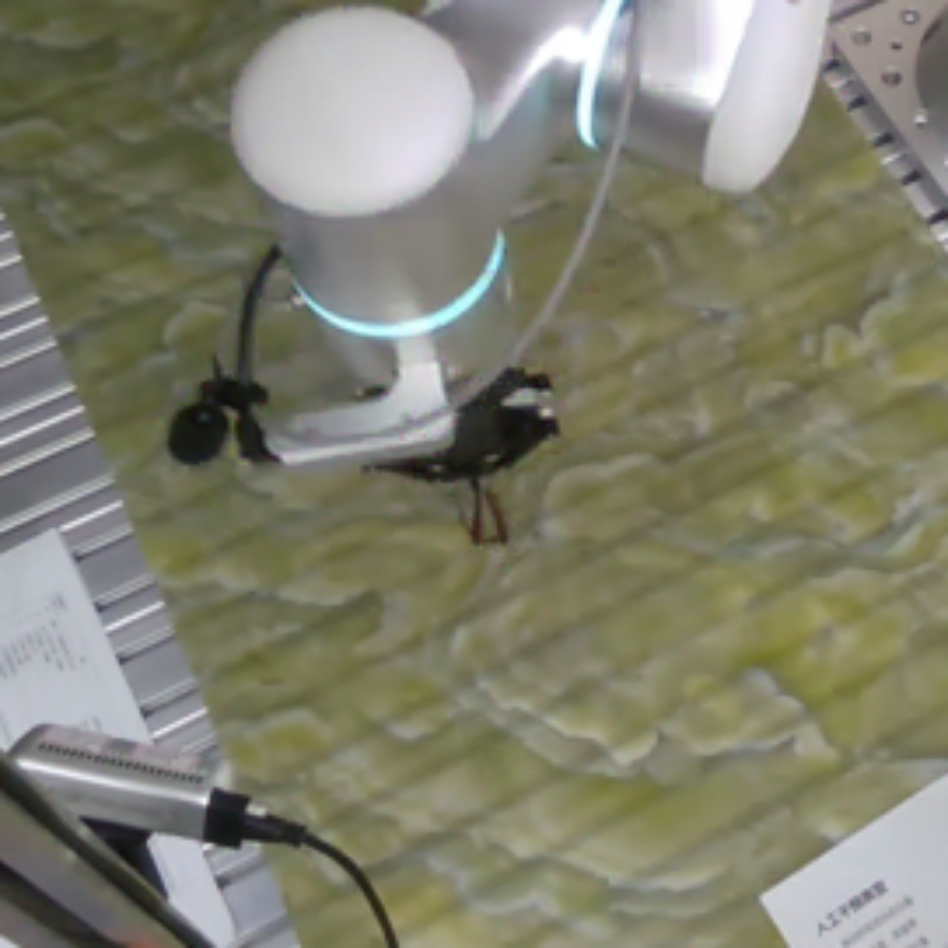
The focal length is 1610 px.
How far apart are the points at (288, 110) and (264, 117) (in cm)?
1.0
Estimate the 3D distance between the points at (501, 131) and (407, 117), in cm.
7.2
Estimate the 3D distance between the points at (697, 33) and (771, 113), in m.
0.046
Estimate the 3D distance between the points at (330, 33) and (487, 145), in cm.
8.6
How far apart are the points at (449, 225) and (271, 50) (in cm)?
10.9
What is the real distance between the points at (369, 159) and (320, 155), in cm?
1.8
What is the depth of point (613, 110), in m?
0.694
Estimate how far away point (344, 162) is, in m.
0.599
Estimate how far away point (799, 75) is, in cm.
68.4
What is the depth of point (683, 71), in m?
0.674
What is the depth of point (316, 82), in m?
0.594
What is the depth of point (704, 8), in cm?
66.6
